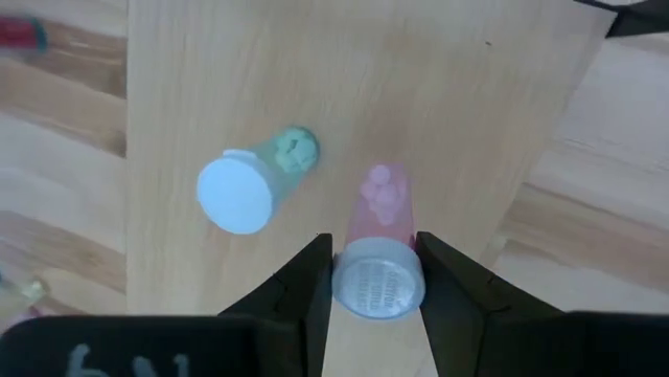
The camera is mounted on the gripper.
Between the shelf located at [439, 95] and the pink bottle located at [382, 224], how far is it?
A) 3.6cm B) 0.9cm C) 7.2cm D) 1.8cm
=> C) 7.2cm
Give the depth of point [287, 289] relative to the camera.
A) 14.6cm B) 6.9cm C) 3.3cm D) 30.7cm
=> B) 6.9cm
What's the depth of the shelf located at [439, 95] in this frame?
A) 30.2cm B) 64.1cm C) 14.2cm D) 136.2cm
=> C) 14.2cm
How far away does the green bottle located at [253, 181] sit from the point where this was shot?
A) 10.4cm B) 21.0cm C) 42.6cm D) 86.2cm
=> A) 10.4cm
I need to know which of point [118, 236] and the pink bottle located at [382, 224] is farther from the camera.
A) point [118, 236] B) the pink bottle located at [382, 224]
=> A) point [118, 236]
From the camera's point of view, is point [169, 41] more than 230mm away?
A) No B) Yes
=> A) No
